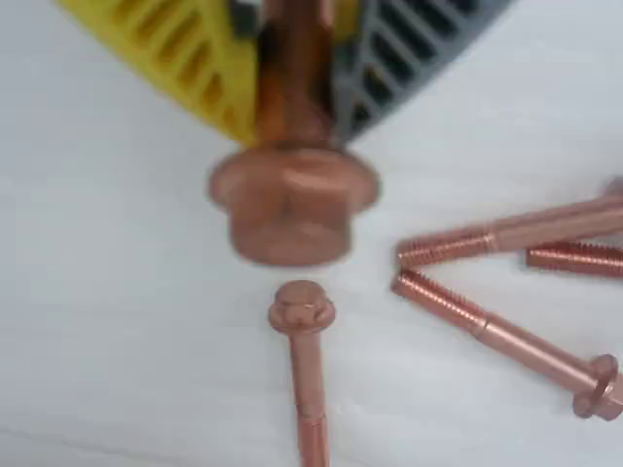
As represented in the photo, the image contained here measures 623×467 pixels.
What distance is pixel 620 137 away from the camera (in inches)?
5.41

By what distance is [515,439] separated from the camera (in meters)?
0.15

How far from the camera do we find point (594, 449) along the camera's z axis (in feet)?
0.49

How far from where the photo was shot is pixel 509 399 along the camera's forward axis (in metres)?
0.15

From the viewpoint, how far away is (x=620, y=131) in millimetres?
137

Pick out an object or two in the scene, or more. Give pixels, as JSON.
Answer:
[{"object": "bolt", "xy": [292, 199]}]
